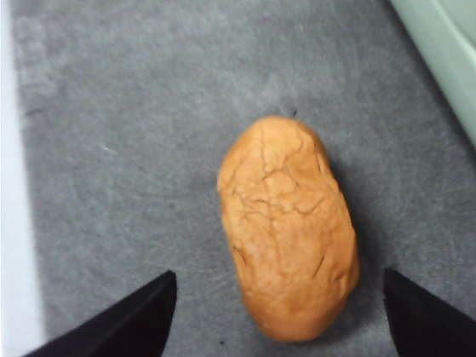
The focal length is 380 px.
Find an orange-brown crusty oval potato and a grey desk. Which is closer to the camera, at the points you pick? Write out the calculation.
Orange-brown crusty oval potato: pixel (287, 226), depth ≈ 13.8 cm
Grey desk: pixel (128, 116), depth ≈ 21.0 cm
Compare the depths: 13.8 < 21.0
Answer: orange-brown crusty oval potato
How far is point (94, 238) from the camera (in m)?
0.186
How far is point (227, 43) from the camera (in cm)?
22.6
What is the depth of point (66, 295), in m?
0.177
